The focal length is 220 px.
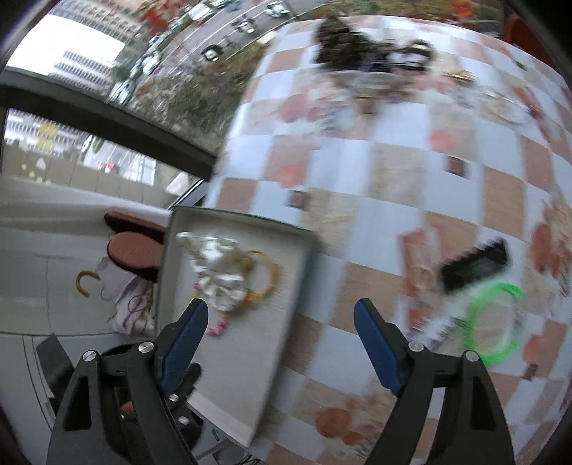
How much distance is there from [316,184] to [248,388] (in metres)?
0.260

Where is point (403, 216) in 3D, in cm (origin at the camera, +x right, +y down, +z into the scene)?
(11.7, -2.6, 18.4)

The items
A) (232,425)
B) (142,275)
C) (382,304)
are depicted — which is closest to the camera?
(382,304)

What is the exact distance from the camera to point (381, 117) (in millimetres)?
201

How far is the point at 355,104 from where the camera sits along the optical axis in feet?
0.708

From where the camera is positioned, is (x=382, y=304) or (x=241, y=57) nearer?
(x=382, y=304)

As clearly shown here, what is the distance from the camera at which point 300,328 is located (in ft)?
0.718

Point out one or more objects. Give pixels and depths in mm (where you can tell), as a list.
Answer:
- green ring (493, 322)
- checkered tablecloth (393, 171): 192 mm

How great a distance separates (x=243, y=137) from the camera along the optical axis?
289 millimetres

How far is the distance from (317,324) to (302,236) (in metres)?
0.092

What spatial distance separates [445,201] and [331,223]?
0.396 ft

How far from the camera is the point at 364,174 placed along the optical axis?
8.13 inches

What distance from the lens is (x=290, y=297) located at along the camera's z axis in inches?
8.86

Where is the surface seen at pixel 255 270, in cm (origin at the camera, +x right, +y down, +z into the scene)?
(-2.9, 3.0, 24.8)

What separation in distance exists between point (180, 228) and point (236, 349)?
0.189 meters

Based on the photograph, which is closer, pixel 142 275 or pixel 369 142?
pixel 369 142

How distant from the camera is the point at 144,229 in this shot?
1.835ft

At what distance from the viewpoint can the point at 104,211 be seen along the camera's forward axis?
0.495m
